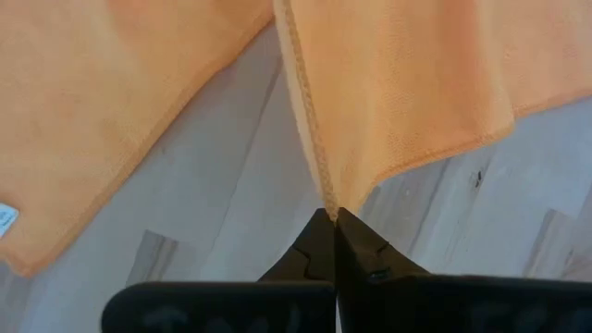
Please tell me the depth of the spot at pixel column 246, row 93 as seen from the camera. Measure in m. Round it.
0.18
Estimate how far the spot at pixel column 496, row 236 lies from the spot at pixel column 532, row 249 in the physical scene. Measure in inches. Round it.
1
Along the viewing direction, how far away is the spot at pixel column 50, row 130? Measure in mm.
182
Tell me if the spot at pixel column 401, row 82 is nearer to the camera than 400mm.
Yes.
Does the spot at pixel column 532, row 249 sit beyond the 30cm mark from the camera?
No.
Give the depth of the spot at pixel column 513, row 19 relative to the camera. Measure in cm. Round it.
18
